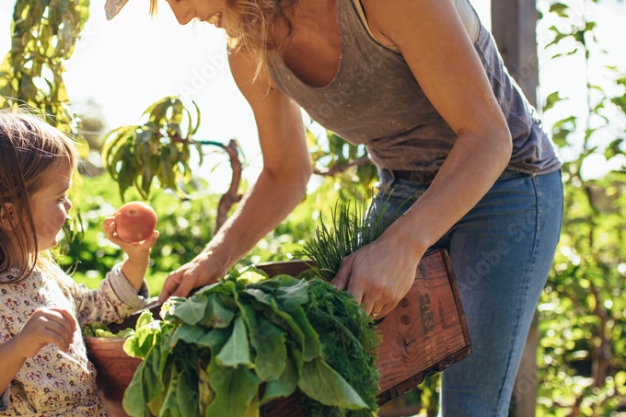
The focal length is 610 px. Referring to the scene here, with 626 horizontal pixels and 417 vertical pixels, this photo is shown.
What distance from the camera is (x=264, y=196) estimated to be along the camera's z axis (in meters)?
1.74

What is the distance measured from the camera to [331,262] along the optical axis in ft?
4.30

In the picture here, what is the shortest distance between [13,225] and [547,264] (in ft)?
4.27

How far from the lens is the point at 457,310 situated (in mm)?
1282

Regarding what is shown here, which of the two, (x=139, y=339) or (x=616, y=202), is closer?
(x=139, y=339)

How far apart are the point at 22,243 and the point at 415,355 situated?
2.97 ft

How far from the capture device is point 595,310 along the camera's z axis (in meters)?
3.00

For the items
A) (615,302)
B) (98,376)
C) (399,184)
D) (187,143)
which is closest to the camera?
(98,376)

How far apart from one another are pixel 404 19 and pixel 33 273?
3.34 feet

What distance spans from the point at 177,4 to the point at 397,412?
2991mm

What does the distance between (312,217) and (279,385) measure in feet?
7.87

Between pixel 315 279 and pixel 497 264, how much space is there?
599 mm

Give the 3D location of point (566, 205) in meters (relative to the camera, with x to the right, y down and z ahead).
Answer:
(1.45, -0.01, 3.58)

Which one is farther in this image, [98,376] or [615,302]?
[615,302]

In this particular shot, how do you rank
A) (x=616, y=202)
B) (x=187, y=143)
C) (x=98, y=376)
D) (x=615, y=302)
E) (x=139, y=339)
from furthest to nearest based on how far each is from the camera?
(x=616, y=202), (x=615, y=302), (x=187, y=143), (x=98, y=376), (x=139, y=339)

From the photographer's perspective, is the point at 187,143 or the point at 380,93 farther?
the point at 187,143

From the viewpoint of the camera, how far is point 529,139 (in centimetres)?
155

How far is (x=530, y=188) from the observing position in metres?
1.52

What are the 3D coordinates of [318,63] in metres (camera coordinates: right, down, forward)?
(0.01, -0.35, 1.51)

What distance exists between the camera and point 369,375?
1.00m

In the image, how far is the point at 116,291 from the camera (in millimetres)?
1586

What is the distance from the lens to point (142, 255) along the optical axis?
5.26ft

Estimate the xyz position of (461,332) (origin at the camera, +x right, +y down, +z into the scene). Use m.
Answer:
(0.31, 0.26, 1.29)
